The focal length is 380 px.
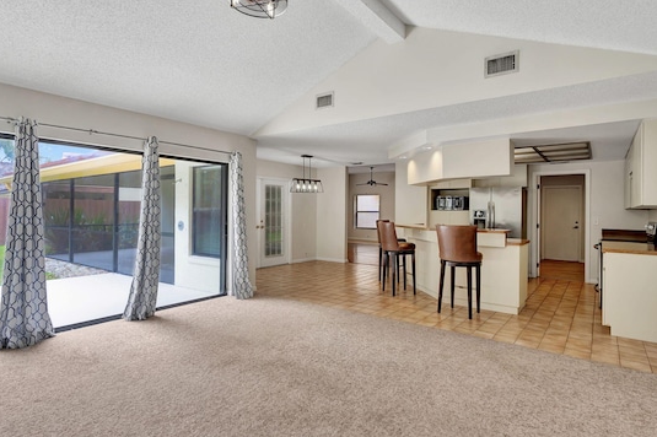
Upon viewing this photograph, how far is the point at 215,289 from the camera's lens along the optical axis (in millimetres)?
5872

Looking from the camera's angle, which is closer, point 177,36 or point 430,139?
point 177,36

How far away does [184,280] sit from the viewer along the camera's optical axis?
5.97 m

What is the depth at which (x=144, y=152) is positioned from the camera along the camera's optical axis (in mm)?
4677

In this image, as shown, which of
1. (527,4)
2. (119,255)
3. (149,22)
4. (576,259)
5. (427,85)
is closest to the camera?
(527,4)

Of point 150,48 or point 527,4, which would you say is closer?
point 527,4

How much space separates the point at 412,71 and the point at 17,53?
3664 millimetres

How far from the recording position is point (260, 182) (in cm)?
843

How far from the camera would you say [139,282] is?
4.57m

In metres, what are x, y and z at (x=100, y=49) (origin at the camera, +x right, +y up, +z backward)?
(-2.06, 1.53, -3.45)

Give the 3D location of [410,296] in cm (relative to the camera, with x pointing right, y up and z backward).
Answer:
(122, -115, -562)

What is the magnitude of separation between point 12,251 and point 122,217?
1268 millimetres

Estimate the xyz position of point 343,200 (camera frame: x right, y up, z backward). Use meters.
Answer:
(0.37, 0.44, -9.31)

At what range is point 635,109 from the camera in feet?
11.9

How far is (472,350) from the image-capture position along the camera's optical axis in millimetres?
3424

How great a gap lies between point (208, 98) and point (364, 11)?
2.21 m

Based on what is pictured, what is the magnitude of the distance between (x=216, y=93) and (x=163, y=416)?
3490mm

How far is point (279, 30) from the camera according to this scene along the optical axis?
3.78 meters

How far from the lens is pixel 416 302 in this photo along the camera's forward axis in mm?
5233

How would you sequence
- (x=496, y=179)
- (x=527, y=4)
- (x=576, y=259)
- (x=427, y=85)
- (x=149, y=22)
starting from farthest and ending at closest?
(x=576, y=259), (x=496, y=179), (x=427, y=85), (x=149, y=22), (x=527, y=4)

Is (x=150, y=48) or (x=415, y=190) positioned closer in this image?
(x=150, y=48)

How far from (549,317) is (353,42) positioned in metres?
3.99

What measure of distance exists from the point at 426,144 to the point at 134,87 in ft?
11.9
